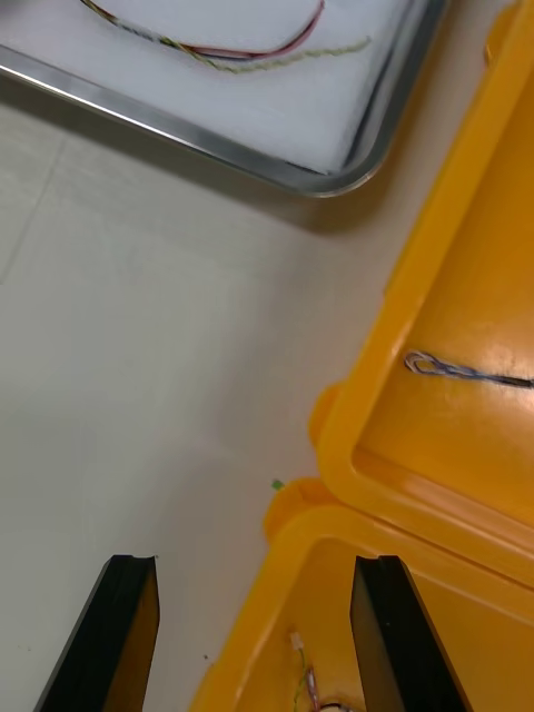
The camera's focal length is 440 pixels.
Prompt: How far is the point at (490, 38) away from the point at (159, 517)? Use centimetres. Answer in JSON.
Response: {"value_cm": 34.1}

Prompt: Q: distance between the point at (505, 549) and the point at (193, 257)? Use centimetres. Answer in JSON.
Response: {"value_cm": 21.3}

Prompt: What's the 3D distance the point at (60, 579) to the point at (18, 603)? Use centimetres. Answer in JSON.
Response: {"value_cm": 2.9}

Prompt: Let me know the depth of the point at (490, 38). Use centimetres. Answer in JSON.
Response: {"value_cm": 25.7}

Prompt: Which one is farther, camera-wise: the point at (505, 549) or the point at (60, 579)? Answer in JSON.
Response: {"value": "point at (60, 579)"}

